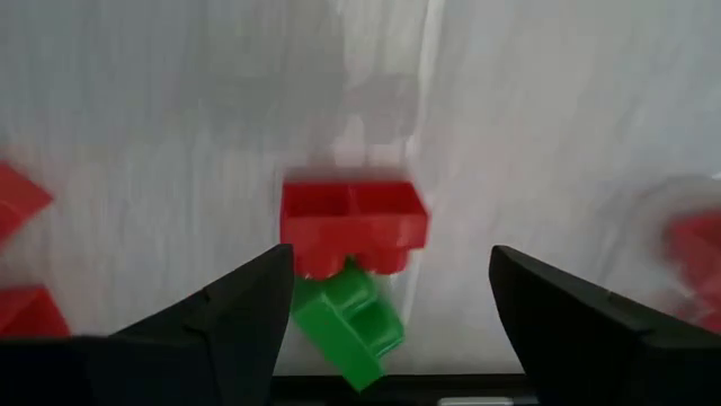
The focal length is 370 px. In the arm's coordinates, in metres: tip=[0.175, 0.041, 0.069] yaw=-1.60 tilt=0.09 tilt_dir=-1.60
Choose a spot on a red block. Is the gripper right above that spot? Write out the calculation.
Red block: at (362, 219)
Going straight down, the gripper lands at: (370, 196)
Error right in the picture ≈ -0.005 m
Error up in the picture ≈ -0.006 m
Picture right, in the arm's axes = (cos(yaw), sin(yaw)) = (cos(-1.60), sin(-1.60)) = (-0.029, -1.000)
Picture up, in the arm's axes = (-sin(yaw), cos(yaw)) = (1.000, -0.029)
Move = error right × picture right + error up × picture up = -0.005 × (-0.029, -1.000) + (-0.006) × (1.000, -0.029) = (-0.006, 0.005) m
New position = tip + move = (0.175, 0.041) + (-0.006, 0.005) = (0.169, 0.046) m
Length of the move = √((-0.006)² + 0.005²) = 0.008 m
Lined up (within 0.02 m)? 0.008 < 0.02, so yes
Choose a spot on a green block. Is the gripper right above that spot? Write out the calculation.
Green block: at (349, 321)
Going straight down, the gripper lands at: (370, 196)
Error right in the picture ≈ -0.010 m
Error up in the picture ≈ -0.068 m
Picture right, in the arm's axes = (cos(yaw), sin(yaw)) = (cos(-1.60), sin(-1.60)) = (-0.029, -1.000)
Picture up, in the arm's axes = (-sin(yaw), cos(yaw)) = (1.000, -0.029)
Move = error right × picture right + error up × picture up = -0.010 × (-0.029, -1.000) + (-0.068) × (1.000, -0.029) = (-0.068, 0.012) m
New position = tip + move = (0.175, 0.041) + (-0.068, 0.012) = (0.107, 0.053) m
Length of the move = √((-0.068)² + 0.012²) = 0.069 m
Lined up (within 0.02 m)? 0.069 ≥ 0.02, so no
